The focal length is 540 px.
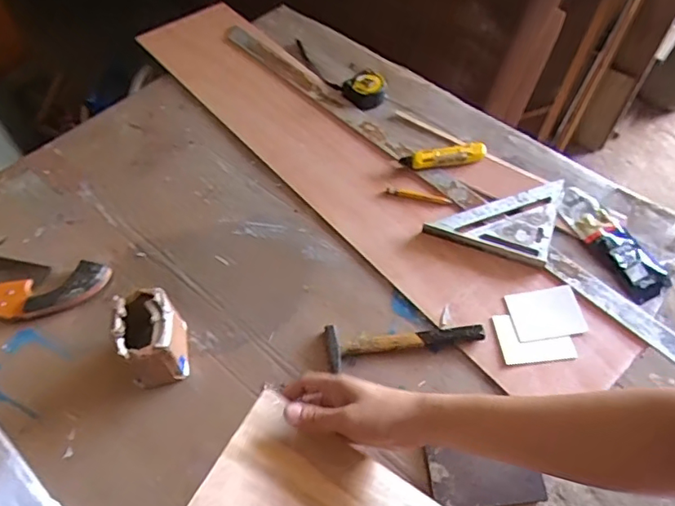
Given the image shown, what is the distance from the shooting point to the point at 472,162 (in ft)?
2.917

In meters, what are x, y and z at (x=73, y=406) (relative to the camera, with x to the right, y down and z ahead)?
(-0.322, 0.187, 0.676)

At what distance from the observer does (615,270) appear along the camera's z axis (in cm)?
77.6

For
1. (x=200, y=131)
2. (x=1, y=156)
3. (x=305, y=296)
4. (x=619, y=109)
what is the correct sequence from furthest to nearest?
1. (x=619, y=109)
2. (x=1, y=156)
3. (x=200, y=131)
4. (x=305, y=296)

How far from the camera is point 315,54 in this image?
1.061 m

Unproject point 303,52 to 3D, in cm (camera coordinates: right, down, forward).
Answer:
(-6.6, -38.9, 106.2)

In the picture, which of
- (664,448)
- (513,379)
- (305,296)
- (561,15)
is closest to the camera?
(664,448)

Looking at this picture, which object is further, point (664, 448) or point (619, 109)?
point (619, 109)

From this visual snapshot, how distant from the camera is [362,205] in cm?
83.9

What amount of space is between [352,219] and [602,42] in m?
1.228

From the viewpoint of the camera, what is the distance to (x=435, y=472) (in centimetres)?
61.7

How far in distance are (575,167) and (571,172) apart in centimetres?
1.0

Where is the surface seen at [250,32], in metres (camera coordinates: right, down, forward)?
(-0.174, -0.442, 1.099)

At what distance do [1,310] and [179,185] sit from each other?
29.8cm

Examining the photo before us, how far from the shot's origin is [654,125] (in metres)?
2.047

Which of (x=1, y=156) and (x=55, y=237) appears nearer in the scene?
(x=55, y=237)

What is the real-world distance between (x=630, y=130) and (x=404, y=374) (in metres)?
1.783

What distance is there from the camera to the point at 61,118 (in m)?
2.017

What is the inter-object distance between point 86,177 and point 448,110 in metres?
0.618

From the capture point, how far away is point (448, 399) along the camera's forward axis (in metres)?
0.482

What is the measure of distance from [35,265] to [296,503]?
0.541m

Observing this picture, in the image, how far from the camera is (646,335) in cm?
71.1

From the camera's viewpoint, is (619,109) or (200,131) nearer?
(200,131)
